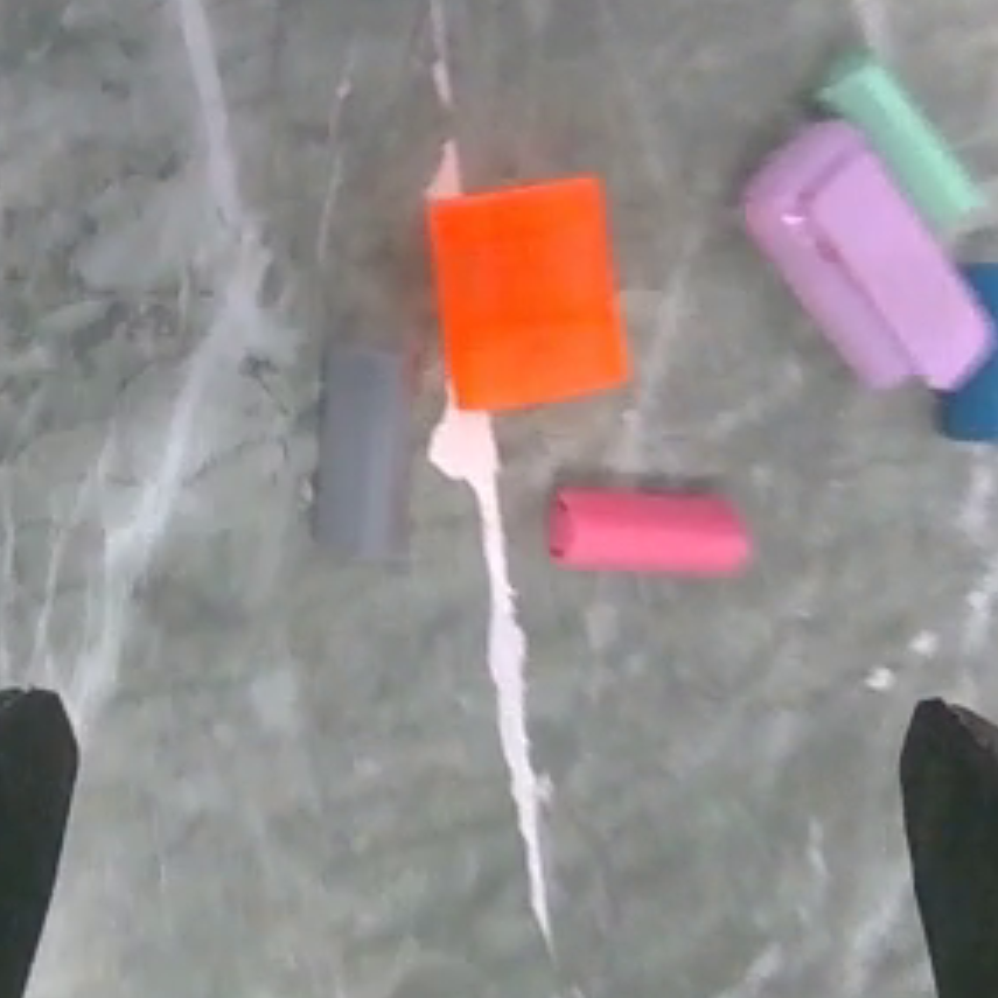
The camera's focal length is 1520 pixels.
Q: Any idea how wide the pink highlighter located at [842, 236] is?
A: 2.2 centimeters
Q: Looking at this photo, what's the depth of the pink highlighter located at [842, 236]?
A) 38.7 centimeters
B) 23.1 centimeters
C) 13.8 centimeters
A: B)
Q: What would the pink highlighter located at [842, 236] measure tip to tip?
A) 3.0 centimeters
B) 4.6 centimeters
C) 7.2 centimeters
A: B)
